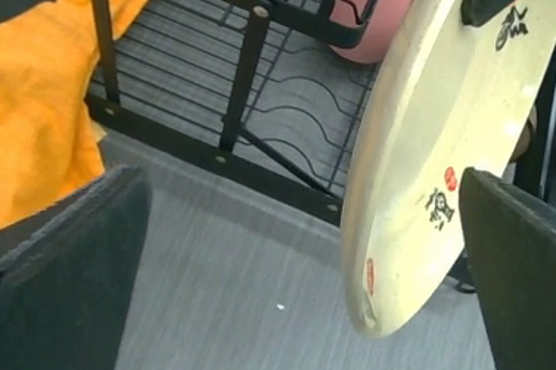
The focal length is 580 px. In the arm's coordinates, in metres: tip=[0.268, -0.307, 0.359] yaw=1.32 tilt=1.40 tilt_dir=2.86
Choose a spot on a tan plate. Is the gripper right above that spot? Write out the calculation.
Tan plate: at (453, 96)
Spot straight below the gripper: (227, 352)
Gap right in the image ≈ 0.061 m
Gap up in the image ≈ 0.051 m
Image right, in the arm's axes = (cos(yaw), sin(yaw)) = (cos(1.32), sin(1.32)) = (0.248, 0.969)
Image up, in the arm's axes = (-sin(yaw), cos(yaw)) = (-0.969, 0.248)
Move = gap right × image right + gap up × image up = 0.061 × (0.248, 0.969) + 0.051 × (-0.969, 0.248) = (-0.034, 0.072) m
Goal = tip + move = (0.268, -0.307) + (-0.034, 0.072) = (0.234, -0.235) m
Distance to move = √((-0.034)² + 0.072²) = 0.080 m
Lined up (within 0.02 m)? 0.080 ≥ 0.02, so no
